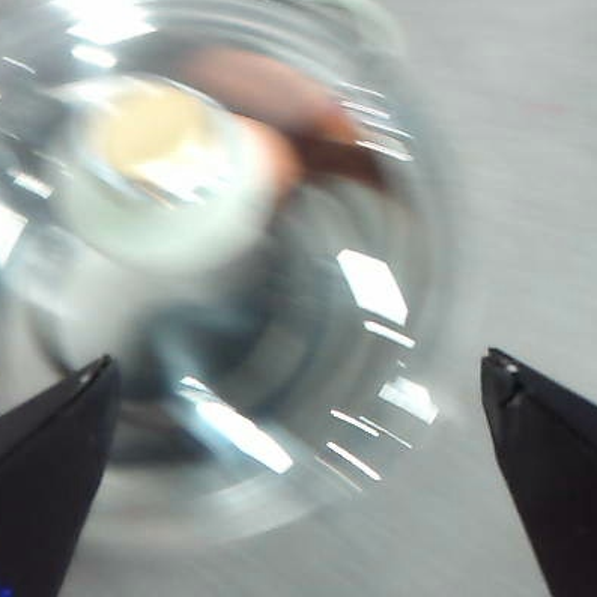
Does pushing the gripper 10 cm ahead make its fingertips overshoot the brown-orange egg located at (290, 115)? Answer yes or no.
no
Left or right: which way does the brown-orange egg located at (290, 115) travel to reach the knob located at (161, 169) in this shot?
left
